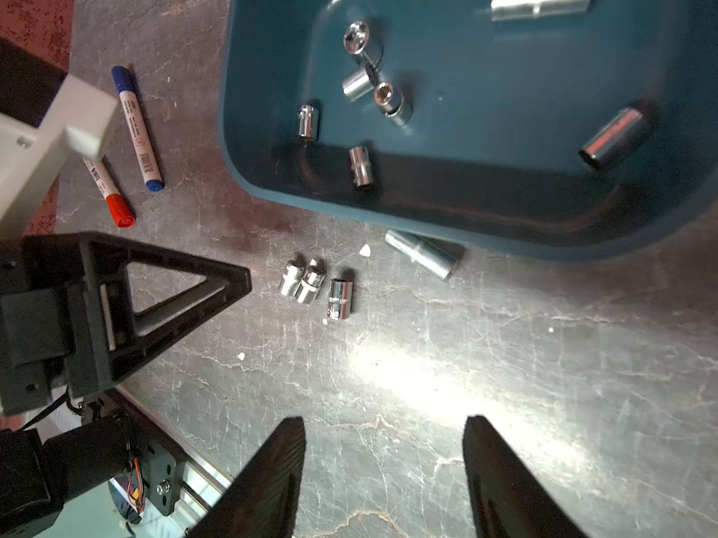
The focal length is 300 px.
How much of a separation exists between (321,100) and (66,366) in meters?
0.209

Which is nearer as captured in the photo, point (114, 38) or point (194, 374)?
point (194, 374)

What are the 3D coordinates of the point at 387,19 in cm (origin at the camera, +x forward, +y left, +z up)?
(20.3, -2.1, 15.9)

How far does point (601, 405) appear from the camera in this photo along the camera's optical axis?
15.6 centimetres

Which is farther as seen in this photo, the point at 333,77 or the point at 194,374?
the point at 194,374

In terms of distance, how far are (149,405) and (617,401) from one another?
0.445m

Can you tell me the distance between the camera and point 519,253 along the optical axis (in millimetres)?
114

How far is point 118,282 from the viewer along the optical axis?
148 mm

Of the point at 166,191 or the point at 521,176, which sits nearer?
the point at 521,176

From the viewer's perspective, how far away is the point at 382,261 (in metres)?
0.216

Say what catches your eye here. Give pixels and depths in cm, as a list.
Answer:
- long socket (424, 253): 18.5 cm
- blue marker (138, 128): 34.2 cm
- red marker (110, 195): 36.9 cm

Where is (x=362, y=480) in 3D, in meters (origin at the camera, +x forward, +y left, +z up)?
(0.231, -0.004, -0.149)

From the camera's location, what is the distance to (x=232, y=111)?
19.7 centimetres

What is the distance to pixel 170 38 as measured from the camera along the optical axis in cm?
32.7

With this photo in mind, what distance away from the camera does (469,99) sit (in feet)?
0.588

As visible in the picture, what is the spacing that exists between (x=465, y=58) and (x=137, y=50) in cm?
37.9

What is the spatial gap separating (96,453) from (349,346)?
315mm

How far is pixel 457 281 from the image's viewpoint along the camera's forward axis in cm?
19.1
